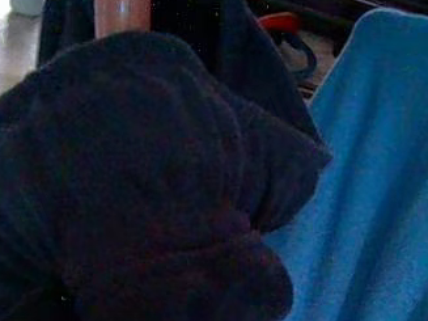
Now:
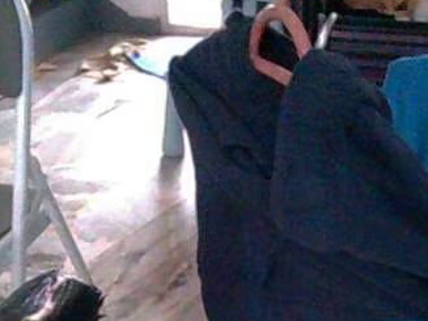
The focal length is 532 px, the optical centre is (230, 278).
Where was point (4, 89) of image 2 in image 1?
out of view
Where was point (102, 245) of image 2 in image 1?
out of view
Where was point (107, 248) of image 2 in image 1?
out of view
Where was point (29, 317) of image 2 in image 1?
on the gripper
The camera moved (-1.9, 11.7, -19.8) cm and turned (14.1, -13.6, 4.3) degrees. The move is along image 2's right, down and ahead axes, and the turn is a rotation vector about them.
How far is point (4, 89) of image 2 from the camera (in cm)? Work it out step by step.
In image 1: out of view, so can't triangulate
Estimated depth ≈ 72.7 cm
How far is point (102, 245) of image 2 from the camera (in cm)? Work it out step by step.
In image 1: out of view, so can't triangulate
Estimated depth ≈ 139.4 cm
